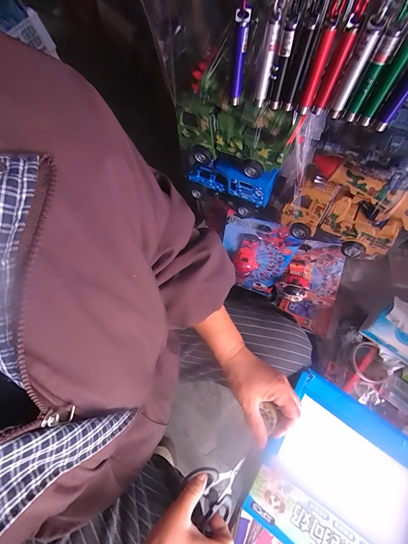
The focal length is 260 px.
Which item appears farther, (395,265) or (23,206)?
(395,265)

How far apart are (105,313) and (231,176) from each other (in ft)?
0.843

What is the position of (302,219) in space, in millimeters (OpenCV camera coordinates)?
(140, -75, 371)

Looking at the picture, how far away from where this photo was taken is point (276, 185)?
1.313ft

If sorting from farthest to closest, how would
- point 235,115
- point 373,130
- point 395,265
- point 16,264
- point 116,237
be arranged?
point 395,265
point 235,115
point 373,130
point 116,237
point 16,264

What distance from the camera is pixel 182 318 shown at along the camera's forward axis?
0.342m

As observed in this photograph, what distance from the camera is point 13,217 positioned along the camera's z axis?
13.5cm

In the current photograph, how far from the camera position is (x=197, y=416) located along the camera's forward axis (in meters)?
0.789

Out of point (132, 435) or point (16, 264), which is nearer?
point (16, 264)

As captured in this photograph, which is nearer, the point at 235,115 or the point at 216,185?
the point at 235,115

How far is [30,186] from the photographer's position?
142 mm

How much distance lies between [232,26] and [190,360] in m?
0.431

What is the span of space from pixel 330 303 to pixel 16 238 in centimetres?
63.1

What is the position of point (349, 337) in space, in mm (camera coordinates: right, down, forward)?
(324, 146, 581)

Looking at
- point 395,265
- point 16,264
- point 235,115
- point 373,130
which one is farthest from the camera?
point 395,265

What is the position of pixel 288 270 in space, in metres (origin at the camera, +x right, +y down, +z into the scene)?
(0.182, -0.003, 0.559)

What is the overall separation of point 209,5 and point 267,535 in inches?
24.45

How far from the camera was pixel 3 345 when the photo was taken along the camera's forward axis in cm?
14.4

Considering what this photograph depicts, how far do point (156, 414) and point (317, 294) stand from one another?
1.444 feet

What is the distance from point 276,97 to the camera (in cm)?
24.6

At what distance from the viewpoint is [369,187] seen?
309mm

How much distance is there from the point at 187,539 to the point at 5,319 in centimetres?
32.5

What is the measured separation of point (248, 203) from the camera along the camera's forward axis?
39.9cm
